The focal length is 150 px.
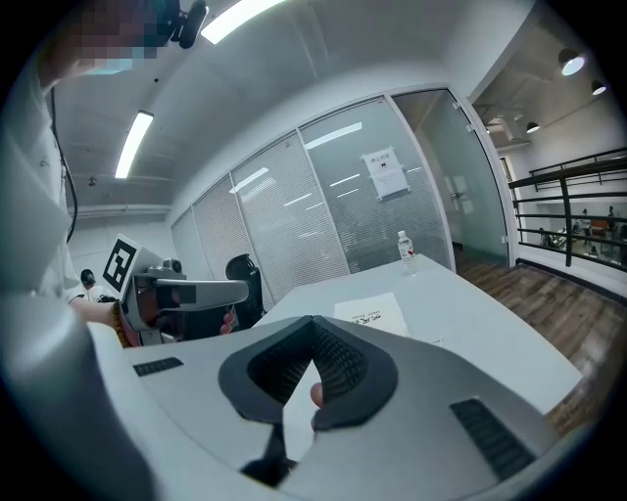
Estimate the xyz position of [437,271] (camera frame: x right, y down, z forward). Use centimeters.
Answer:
(57.0, 11.8, 58.0)

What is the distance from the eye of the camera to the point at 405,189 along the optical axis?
1.266 m

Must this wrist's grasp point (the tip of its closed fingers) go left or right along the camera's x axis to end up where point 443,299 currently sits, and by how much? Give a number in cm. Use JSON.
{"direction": "right", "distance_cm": 43.0}

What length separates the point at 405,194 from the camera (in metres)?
1.273

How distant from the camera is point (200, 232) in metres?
2.101

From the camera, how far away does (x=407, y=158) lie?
1.205 meters

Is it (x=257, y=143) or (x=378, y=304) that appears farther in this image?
(x=257, y=143)

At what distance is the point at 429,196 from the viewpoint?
1206 millimetres

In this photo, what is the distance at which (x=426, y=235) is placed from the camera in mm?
1276

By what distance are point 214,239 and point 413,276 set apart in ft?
8.158

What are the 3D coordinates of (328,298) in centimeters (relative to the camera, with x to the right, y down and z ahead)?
(6.5, 28.2, 76.6)

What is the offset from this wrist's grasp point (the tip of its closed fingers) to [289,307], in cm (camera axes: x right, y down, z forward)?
(-15.0, 30.5, 71.3)

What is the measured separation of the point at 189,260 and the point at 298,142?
278.6 centimetres

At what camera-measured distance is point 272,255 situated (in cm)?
177.1

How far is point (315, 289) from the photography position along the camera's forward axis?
99.3 centimetres

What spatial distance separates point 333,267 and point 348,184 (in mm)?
884

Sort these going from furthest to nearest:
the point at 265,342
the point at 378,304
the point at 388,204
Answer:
the point at 388,204 → the point at 378,304 → the point at 265,342

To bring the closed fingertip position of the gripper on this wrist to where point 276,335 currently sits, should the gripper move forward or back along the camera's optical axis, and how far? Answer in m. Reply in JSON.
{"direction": "back", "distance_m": 0.028}

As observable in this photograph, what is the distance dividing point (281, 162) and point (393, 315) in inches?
69.95

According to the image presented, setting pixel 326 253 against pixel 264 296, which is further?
pixel 264 296

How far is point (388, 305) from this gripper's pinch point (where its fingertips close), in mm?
496

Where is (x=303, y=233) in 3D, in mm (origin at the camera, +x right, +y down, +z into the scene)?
(-146, -145, 1619)

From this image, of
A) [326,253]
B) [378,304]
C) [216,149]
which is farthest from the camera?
[216,149]

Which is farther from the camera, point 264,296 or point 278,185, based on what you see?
point 264,296

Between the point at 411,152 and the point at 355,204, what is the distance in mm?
805

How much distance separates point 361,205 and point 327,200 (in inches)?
13.58

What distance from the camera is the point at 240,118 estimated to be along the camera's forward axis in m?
1.631
